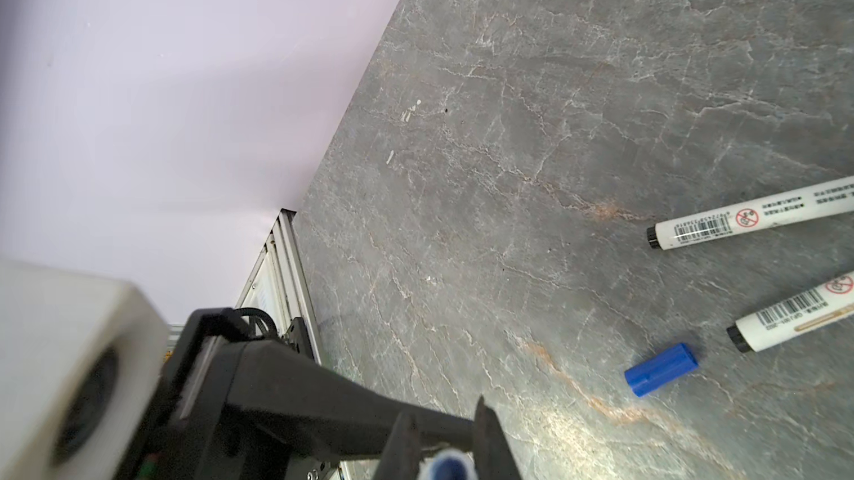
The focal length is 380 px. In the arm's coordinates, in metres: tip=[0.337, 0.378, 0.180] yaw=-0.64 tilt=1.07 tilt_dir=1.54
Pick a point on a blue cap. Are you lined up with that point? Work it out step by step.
Blue cap: at (675, 360)
Spot straight below the gripper: (656, 391)
Gap right in the picture ≈ 0.011 m
Gap up in the picture ≈ 0.015 m
Picture right, in the arm's axes = (cos(yaw), sin(yaw)) = (cos(-0.64), sin(-0.64)) = (0.802, -0.597)
Picture up, in the arm's axes = (-sin(yaw), cos(yaw)) = (0.597, 0.802)
Move = gap right × picture right + gap up × picture up = 0.011 × (0.802, -0.597) + 0.015 × (0.597, 0.802) = (0.018, 0.005) m
Goal = tip + move = (0.337, 0.378) + (0.018, 0.005) = (0.355, 0.383) m
Distance to move = √(0.018² + 0.005²) = 0.019 m
Lined up (within 0.02 m)? 0.019 < 0.02, so yes
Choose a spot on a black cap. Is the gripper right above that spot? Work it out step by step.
Black cap: at (732, 330)
Spot straight below the gripper: (656, 391)
Gap right in the picture ≈ 0.038 m
Gap up in the picture ≈ 0.027 m
Picture right, in the arm's axes = (cos(yaw), sin(yaw)) = (cos(-0.64), sin(-0.64)) = (0.802, -0.597)
Picture up, in the arm's axes = (-sin(yaw), cos(yaw)) = (0.597, 0.802)
Move = gap right × picture right + gap up × picture up = 0.038 × (0.802, -0.597) + 0.027 × (0.597, 0.802) = (0.047, -0.001) m
Goal = tip + move = (0.337, 0.378) + (0.047, -0.001) = (0.384, 0.377) m
Distance to move = √(0.047² + (-0.001)²) = 0.047 m
Lined up (within 0.02 m)? 0.047 ≥ 0.02, so no
